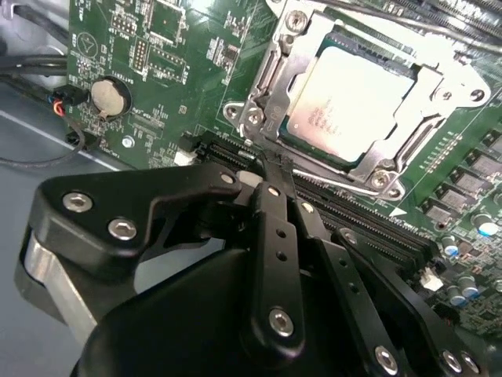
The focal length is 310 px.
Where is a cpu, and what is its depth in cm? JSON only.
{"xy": [352, 94], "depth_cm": 13.5}
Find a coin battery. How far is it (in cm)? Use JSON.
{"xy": [107, 97], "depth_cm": 16.8}
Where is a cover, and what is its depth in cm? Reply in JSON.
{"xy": [281, 93], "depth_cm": 14.3}
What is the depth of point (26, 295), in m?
0.077
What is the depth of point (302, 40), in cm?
13.0
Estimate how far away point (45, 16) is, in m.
0.178
